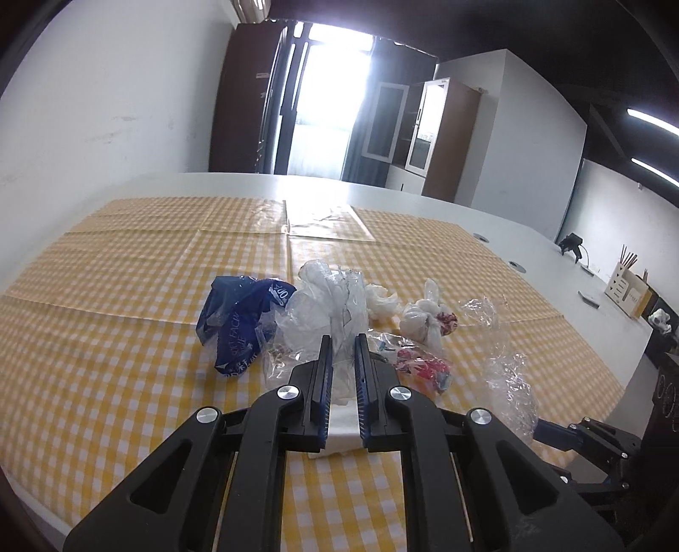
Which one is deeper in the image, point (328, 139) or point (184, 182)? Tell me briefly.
Looks like point (328, 139).
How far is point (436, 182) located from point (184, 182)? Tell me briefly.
Roughly 2.3 m in a straight line.
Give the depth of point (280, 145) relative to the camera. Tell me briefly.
Looks like 3.0 m.
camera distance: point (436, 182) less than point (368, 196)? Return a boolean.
False
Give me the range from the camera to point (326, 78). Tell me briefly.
Close to 2.7 m.
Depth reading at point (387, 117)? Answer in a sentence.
The depth is 2.8 m.
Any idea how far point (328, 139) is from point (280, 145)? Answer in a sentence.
I'd say 0.7 m.
